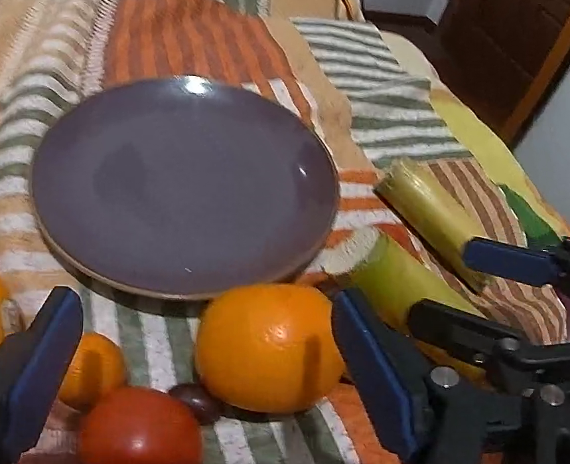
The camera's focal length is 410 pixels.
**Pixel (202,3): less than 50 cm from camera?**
Yep

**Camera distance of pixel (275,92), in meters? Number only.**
0.326

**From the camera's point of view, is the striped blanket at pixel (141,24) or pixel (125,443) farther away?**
striped blanket at pixel (141,24)

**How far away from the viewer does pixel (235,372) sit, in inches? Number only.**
5.9

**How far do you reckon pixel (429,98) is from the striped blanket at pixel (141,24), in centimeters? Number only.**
31.7

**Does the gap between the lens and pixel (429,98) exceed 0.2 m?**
Yep

